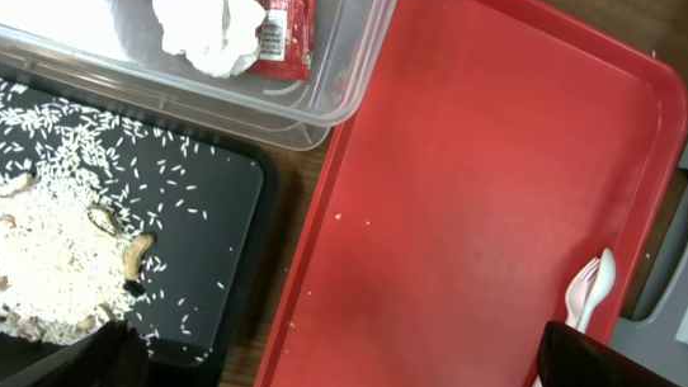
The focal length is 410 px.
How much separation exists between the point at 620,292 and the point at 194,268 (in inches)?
14.48

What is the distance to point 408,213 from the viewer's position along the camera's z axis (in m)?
0.331

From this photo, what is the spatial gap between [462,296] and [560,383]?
0.275 meters

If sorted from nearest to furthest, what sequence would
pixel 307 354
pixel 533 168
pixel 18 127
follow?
pixel 18 127, pixel 307 354, pixel 533 168

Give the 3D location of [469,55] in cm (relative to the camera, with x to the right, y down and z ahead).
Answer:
(9.9, -11.0, 32.8)

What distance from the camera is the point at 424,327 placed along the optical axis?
34.6 cm

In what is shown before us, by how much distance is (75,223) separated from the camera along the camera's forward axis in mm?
279

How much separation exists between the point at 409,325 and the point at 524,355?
4.71 inches

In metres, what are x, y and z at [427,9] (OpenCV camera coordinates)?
(0.064, -0.141, 0.317)

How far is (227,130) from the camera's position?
295 mm

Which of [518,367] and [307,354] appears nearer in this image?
[307,354]

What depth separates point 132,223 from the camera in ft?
0.943

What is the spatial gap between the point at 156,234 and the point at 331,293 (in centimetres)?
13.8

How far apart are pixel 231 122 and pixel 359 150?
3.82 inches

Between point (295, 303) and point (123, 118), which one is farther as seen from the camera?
point (295, 303)

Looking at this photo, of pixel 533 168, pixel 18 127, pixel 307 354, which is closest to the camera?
pixel 18 127

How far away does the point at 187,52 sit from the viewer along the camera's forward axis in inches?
10.64

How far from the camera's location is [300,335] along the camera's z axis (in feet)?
1.059

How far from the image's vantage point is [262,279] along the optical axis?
1.024ft

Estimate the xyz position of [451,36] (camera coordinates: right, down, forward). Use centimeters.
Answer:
(8.4, -12.3, 32.3)

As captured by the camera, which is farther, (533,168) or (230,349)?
(533,168)

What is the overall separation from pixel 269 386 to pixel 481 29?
32.9 cm

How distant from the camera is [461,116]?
333 mm
